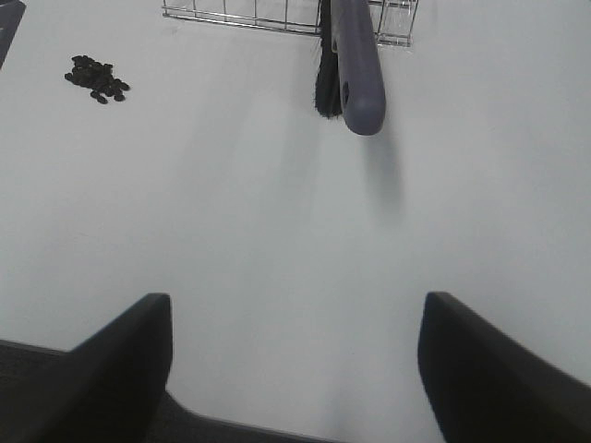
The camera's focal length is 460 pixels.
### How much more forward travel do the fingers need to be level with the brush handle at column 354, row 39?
around 25.0 cm

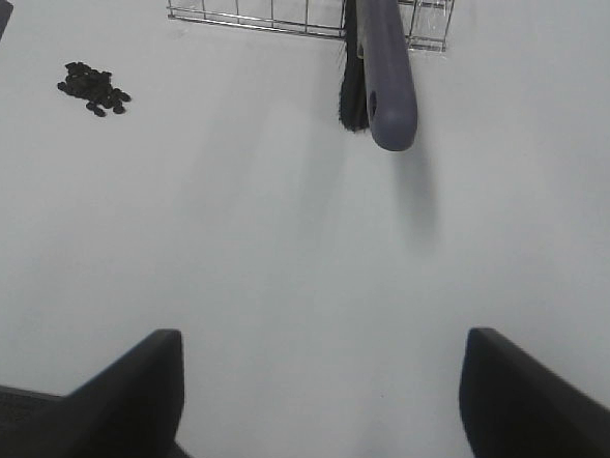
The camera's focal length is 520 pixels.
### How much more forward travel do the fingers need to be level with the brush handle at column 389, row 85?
around 21.2 cm

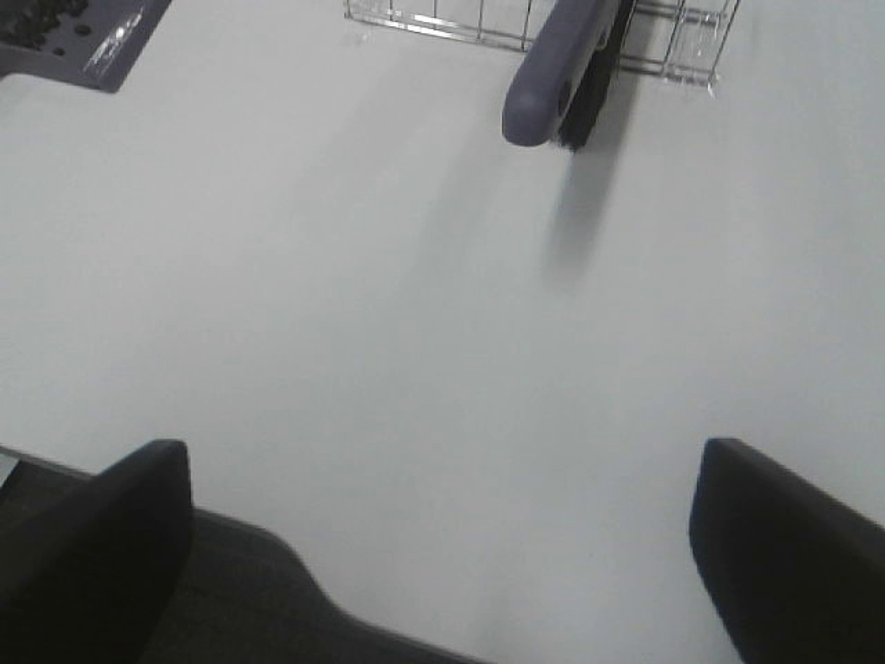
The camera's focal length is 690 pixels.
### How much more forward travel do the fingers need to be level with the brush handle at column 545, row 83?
around 25.2 cm

